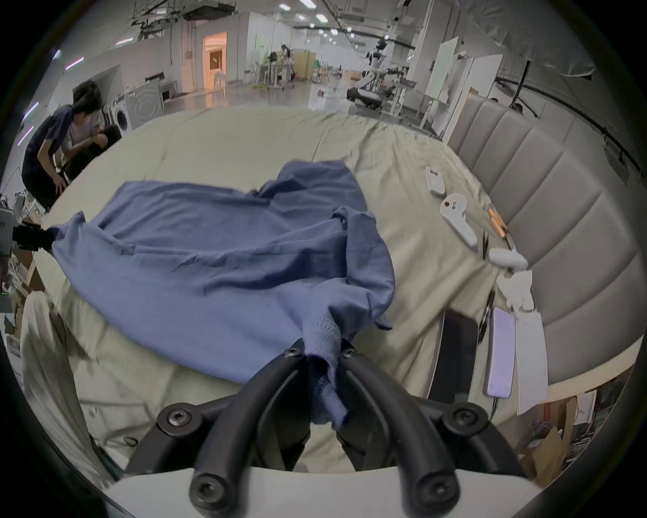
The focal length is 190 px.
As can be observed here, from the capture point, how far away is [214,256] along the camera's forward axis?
219 millimetres

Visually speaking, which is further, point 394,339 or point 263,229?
point 263,229

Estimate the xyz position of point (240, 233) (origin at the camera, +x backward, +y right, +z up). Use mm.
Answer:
(-268, -125, 39)

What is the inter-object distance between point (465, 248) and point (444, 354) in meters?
0.238

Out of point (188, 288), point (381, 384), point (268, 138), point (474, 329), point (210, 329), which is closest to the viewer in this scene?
point (381, 384)

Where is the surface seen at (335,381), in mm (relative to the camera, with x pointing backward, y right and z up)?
(-81, 6, -60)

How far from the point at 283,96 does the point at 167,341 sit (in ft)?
12.807

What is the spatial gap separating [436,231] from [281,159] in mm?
371

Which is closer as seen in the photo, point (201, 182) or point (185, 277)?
point (185, 277)

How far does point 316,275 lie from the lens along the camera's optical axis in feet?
0.774

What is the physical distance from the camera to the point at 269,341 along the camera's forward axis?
179 millimetres

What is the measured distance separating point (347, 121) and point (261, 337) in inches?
30.08

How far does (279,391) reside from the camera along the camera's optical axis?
6.3 centimetres

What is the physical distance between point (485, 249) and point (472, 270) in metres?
0.110

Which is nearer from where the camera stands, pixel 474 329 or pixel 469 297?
pixel 474 329

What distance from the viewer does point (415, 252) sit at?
302 millimetres

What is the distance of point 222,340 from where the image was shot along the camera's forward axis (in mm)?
174

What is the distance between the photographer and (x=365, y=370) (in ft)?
0.237

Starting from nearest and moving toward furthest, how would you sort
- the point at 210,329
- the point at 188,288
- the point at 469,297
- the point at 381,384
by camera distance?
1. the point at 381,384
2. the point at 210,329
3. the point at 188,288
4. the point at 469,297

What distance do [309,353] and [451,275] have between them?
0.309 m

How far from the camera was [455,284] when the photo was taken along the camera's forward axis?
10.99 inches

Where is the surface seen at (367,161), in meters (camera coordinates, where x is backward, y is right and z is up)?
(-0.442, 0.112, 0.252)

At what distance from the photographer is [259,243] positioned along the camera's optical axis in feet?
0.839
